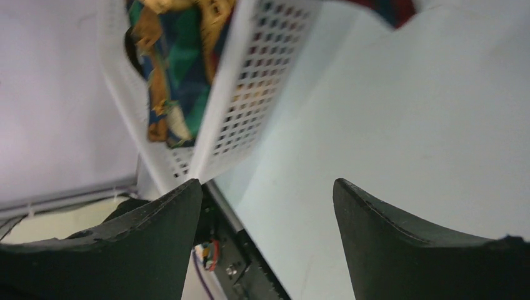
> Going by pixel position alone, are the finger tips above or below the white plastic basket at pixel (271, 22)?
below
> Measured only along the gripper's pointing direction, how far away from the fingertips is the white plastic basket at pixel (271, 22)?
4.5 inches
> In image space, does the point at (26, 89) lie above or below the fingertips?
above
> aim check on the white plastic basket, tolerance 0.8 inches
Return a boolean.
false
